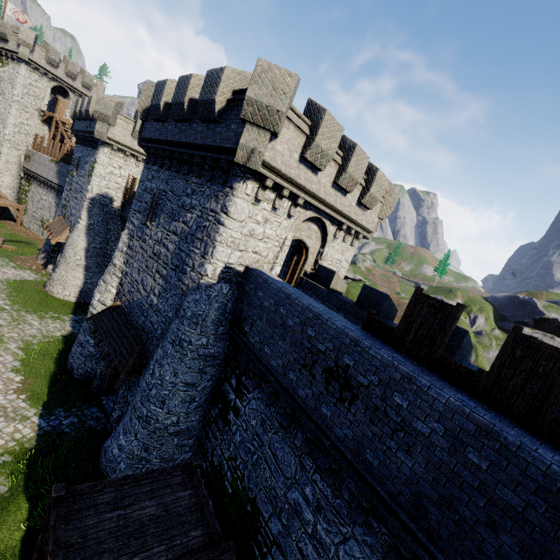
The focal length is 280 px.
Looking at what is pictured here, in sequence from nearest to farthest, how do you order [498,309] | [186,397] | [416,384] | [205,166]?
1. [416,384]
2. [186,397]
3. [205,166]
4. [498,309]

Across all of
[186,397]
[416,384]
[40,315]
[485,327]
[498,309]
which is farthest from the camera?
[498,309]

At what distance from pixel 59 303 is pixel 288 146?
2426 centimetres

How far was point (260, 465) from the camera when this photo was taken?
9477mm

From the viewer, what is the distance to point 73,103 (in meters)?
28.2

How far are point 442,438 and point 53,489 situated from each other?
9.67 metres

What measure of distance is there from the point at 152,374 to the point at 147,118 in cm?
1369

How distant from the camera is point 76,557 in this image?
6539 mm

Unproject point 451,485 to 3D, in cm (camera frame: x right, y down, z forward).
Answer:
(308, 368, 502)

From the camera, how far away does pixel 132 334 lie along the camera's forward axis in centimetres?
1362

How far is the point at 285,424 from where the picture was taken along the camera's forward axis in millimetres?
8727

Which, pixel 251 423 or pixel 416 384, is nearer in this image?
pixel 416 384

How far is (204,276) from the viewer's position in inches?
431

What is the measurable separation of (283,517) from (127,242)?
1524 centimetres

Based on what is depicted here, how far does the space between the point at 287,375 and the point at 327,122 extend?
922cm

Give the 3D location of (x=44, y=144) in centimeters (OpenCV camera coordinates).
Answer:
(-3369, -1931, 4000)

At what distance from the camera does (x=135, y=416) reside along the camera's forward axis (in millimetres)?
11273

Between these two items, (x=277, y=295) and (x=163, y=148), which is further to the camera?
(x=163, y=148)

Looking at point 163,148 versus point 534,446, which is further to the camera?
point 163,148

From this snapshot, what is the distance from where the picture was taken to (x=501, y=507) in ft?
14.7

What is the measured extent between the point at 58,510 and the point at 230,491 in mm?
5363

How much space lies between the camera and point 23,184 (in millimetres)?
39281

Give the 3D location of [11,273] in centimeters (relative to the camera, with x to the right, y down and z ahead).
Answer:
(-2444, -60, 2552)
